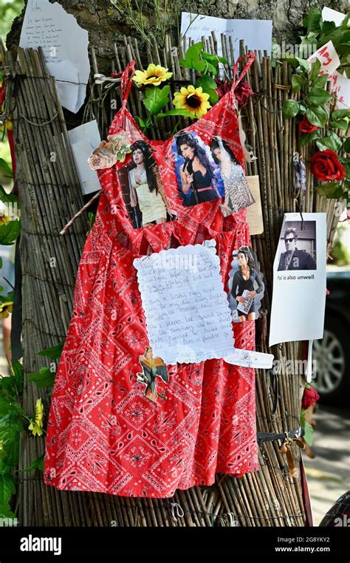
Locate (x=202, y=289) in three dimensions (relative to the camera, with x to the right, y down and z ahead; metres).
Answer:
(0.08, 0.03, 1.98)

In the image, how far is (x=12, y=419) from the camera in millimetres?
2240

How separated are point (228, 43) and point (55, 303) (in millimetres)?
1008

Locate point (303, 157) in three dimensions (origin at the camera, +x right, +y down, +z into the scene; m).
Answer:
(0.42, -0.41, 2.20)

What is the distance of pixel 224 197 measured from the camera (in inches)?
77.5

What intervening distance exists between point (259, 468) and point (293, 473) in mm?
155

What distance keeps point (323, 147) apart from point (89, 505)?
1.39m

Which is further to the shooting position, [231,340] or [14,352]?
[14,352]

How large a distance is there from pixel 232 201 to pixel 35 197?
0.64 m

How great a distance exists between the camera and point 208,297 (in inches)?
78.1

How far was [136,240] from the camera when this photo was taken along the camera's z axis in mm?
1929

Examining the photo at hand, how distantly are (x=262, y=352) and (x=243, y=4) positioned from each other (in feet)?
3.71

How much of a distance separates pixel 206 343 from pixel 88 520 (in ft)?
2.39

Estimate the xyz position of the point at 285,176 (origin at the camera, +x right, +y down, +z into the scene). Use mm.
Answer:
(361, -344, 2189)

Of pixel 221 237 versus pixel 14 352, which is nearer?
pixel 221 237

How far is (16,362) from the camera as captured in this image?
245cm

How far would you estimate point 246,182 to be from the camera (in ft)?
6.60

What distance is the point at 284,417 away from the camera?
2295mm

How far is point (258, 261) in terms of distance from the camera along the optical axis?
2170mm

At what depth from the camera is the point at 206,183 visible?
1.95 metres
